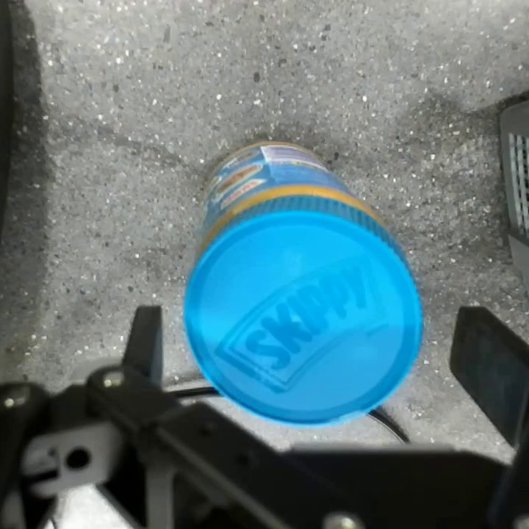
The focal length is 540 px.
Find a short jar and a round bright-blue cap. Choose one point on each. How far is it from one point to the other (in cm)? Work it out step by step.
Short jar: pixel (256, 173), depth ~ 20.7 cm
Round bright-blue cap: pixel (303, 317), depth ~ 16.1 cm
Difference in the image plane ~ 5.2 cm
Depth difference = 20.7 - 16.1 = 4.6 cm
Straight-line distance = sqrt(difference in the image plane**2 + depth difference**2) = sqrt(5.2**2 + 4.6**2) = 6.9 cm
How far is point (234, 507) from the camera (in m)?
0.078
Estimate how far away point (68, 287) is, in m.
0.303
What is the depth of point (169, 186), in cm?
28.1
